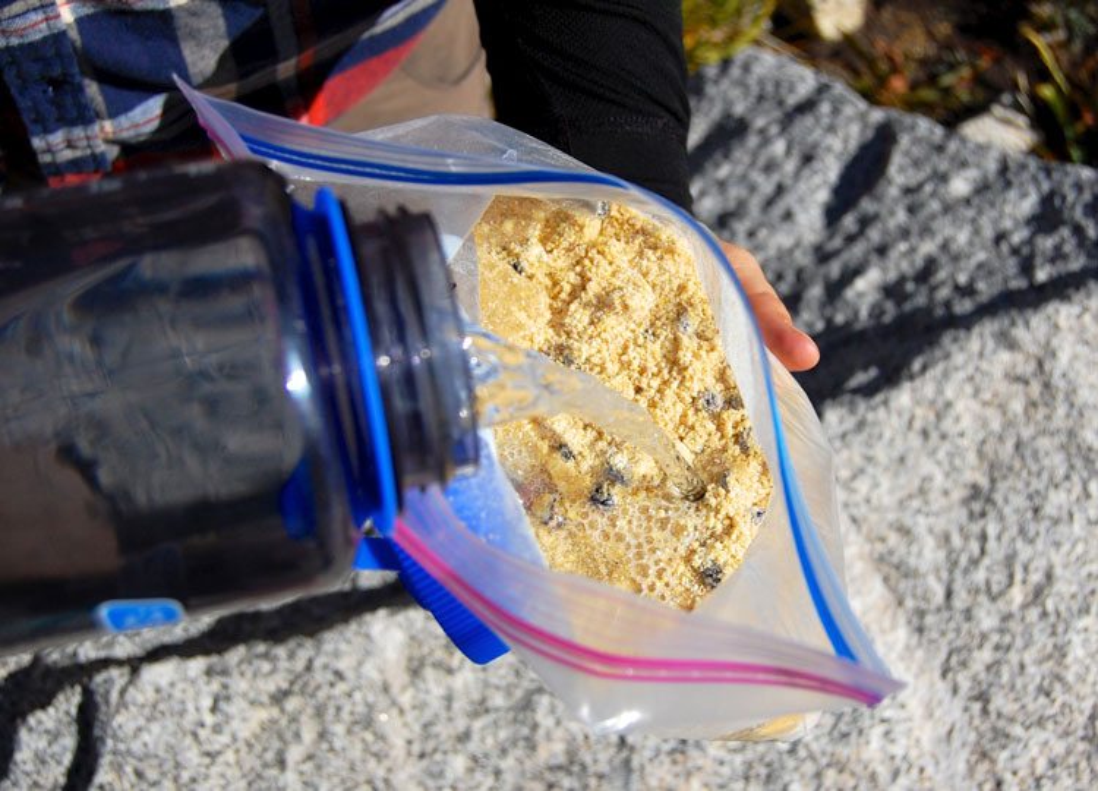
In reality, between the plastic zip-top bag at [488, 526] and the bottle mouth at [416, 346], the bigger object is the plastic zip-top bag.
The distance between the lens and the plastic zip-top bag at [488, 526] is 0.38 m.
